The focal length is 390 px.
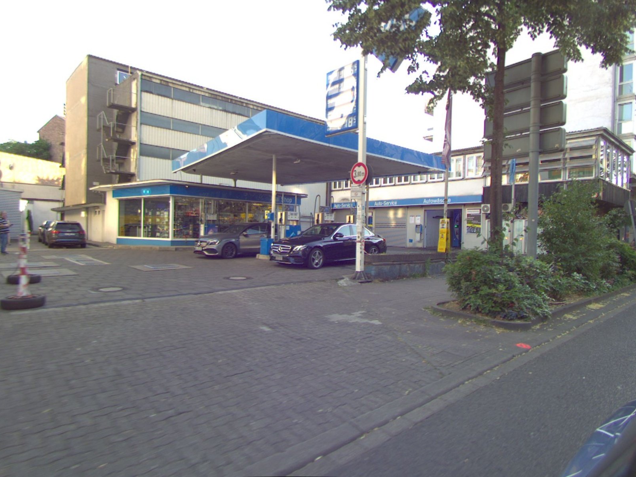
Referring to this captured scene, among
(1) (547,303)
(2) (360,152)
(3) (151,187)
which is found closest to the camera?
(1) (547,303)

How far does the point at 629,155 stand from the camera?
90.2 feet

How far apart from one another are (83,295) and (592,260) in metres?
11.3

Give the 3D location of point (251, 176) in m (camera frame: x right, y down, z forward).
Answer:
(-3.82, -3.43, 22.35)

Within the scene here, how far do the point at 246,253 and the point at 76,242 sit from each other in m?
10.2

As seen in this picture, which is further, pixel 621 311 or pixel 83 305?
pixel 621 311

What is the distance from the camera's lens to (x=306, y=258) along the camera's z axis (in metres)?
12.3

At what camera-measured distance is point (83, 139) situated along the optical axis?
2860 cm

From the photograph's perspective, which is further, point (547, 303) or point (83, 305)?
point (547, 303)

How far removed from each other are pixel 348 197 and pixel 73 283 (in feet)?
98.1

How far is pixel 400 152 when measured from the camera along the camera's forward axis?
16.5 metres

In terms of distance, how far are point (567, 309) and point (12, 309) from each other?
9.51 m

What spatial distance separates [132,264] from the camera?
41.5 ft

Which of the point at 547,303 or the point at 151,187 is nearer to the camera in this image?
the point at 547,303

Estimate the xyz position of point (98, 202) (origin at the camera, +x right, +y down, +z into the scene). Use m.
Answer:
(-16.58, -2.64, 28.75)

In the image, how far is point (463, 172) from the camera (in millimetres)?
28898

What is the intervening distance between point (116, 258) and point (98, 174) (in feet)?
58.8

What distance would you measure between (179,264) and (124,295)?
561 cm

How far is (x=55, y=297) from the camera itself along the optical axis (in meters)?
6.84

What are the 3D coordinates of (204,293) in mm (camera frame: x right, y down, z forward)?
(-2276, 1071, 7802)

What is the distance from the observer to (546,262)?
8.51 meters

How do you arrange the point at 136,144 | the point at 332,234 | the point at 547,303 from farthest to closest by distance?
the point at 136,144 → the point at 332,234 → the point at 547,303

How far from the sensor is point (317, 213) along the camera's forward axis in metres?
17.5
